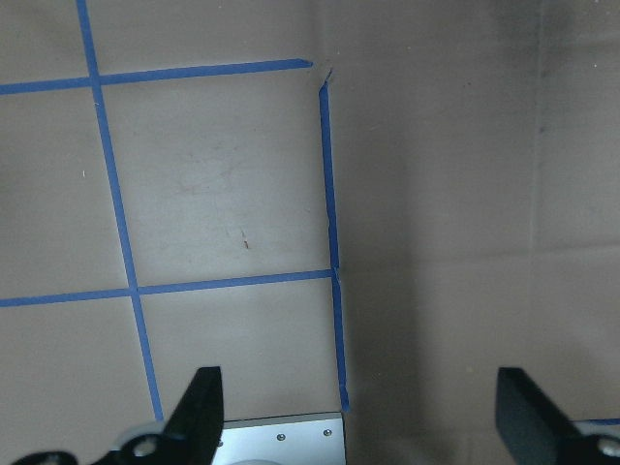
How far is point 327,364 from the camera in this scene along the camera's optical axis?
0.568 metres

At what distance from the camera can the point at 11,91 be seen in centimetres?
47.4

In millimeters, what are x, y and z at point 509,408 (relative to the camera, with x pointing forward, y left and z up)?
(137, -60, -53)

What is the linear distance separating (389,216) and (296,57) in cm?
20.4

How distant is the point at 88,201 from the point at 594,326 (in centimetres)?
63.4

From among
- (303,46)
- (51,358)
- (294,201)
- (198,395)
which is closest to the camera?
(198,395)

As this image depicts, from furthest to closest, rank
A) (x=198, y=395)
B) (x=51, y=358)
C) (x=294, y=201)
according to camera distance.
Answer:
(x=51, y=358), (x=294, y=201), (x=198, y=395)

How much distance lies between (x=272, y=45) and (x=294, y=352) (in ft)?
1.177

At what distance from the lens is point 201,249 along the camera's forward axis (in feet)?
1.723

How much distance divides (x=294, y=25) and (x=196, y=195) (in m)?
0.212

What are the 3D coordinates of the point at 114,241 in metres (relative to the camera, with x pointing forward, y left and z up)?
(0.518, 0.228, -0.009)

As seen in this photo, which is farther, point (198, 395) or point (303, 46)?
point (303, 46)

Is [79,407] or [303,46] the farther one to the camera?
[79,407]

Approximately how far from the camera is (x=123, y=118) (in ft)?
1.595

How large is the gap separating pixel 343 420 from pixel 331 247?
0.235m

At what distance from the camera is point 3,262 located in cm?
51.8

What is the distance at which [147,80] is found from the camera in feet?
1.567

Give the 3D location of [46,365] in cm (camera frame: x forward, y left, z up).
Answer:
(55.2, 32.8, -16.2)

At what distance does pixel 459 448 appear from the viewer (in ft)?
1.989

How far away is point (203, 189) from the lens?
1.667 feet

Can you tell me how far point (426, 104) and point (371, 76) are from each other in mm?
69

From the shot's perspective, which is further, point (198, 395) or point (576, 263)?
point (576, 263)

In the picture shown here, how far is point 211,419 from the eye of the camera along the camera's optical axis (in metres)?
0.134
